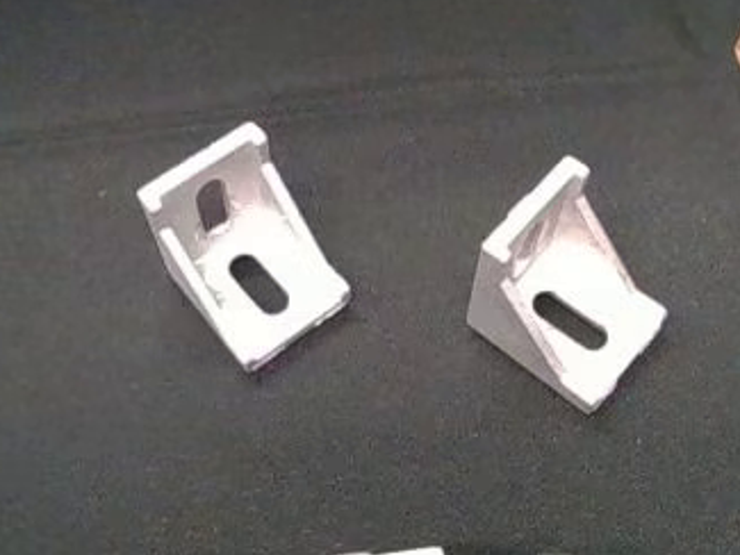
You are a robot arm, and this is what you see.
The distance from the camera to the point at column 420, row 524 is 9 in.
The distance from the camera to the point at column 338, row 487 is 9 in.
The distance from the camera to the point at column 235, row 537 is 8 in.
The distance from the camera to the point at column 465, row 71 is 11 in.
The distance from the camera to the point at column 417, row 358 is 9 in.
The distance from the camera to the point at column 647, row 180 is 11 in.
